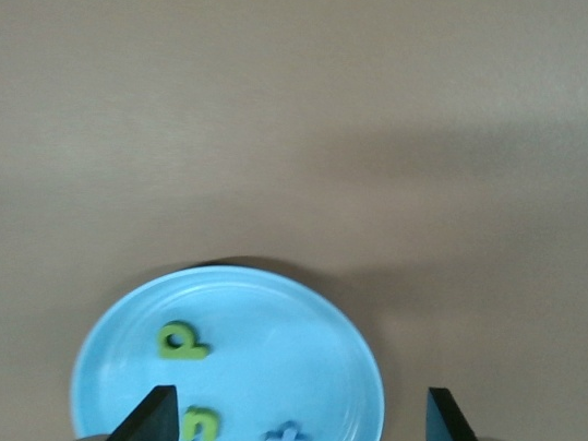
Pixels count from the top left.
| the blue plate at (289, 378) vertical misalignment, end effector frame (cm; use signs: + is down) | 3.6 |
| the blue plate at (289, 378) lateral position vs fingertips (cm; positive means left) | 1.7 |
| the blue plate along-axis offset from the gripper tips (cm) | 12.5 |
